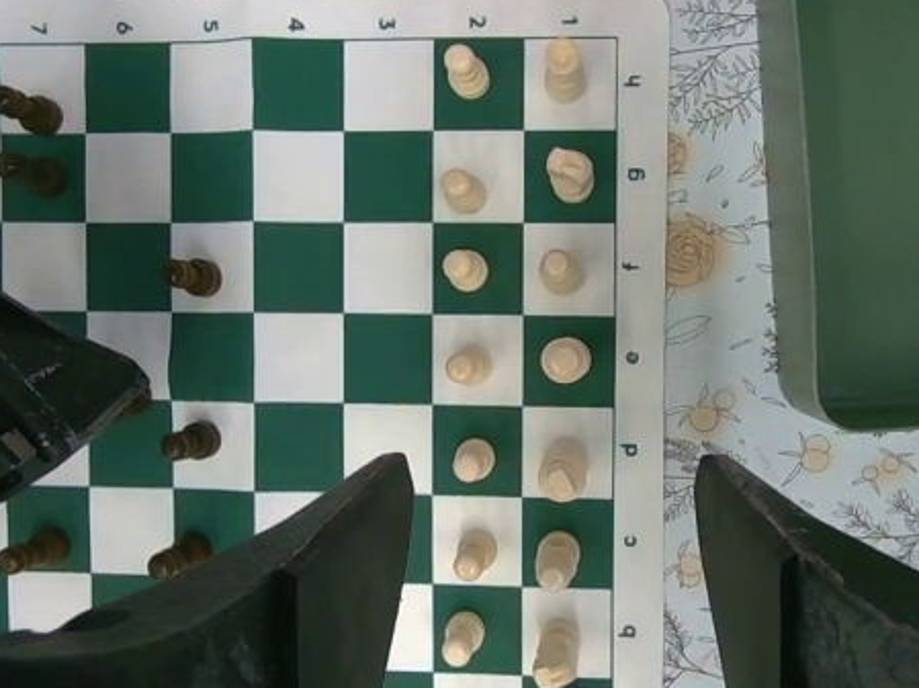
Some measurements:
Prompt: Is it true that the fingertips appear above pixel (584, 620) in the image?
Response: yes

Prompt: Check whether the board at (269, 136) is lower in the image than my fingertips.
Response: no

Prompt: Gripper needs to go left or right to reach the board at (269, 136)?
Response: left

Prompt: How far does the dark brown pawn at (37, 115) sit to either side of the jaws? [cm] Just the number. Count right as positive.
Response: -20.8

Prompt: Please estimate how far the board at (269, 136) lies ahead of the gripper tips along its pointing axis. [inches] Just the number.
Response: 8.1

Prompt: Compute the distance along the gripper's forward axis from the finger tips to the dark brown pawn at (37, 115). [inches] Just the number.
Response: 8.2

